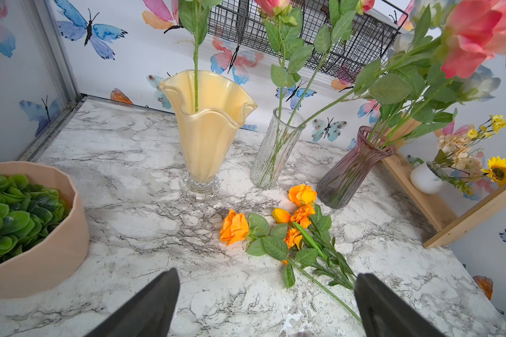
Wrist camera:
- A person stands opposite the camera, facing it. Is 'reach right from the pink rose at (484,24)' the right advice for getting the orange rose at (234,231)?
- Yes
- Suppose two grippers wait at opposite side edges of the image. Which one, left or right, has the longer reach to the tan pot at (46,264)?
- Right
- If a flash went off at the camera, which object would its light reach last, the pink rose at (484,24) or the yellow ruffled vase at (209,126)?
- The yellow ruffled vase
- A gripper starting at the camera moves straight at a fixed speed. Which of the green stem at (291,261) or the pink rose at (484,24) takes less time to reach?
- The pink rose
- As the camera sees it, on which side, left or right, is the yellow ruffled vase at (209,126) free to be touched without a sideways swipe also catching the green stem at (291,261)?
- Left
- If the pink rose at (484,24) is going to bump into the yellow ruffled vase at (209,126) by moving sideways, it has to move which way in the picture, left or right?
- Left
